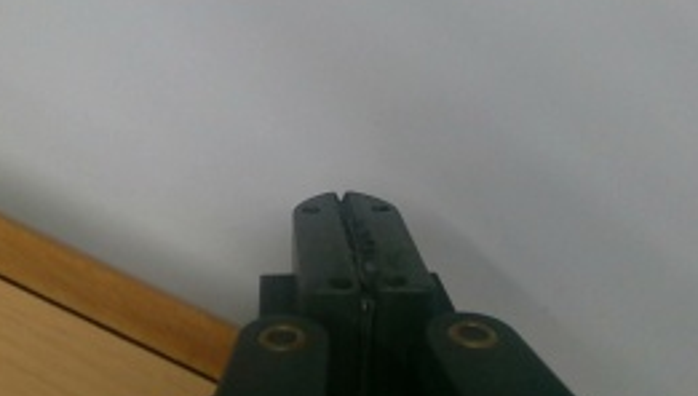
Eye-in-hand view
i need the depth for the point at (x=54, y=25)
1. 51.1 cm
2. 13.5 cm
3. 26.3 cm
4. 99.3 cm
-> 2. 13.5 cm
Looking at this photo, what's the depth of the point at (x=477, y=6)?
1. 5.6 cm
2. 9.0 cm
3. 3.5 cm
4. 14.5 cm
-> 4. 14.5 cm
Let me know the depth of the point at (x=423, y=17).
1. 8.0 cm
2. 4.4 cm
3. 2.5 cm
4. 14.3 cm
-> 4. 14.3 cm
The point at (x=667, y=14) is how far from the point at (x=477, y=6)?
1. 4.6 cm
2. 2.2 cm
-> 1. 4.6 cm
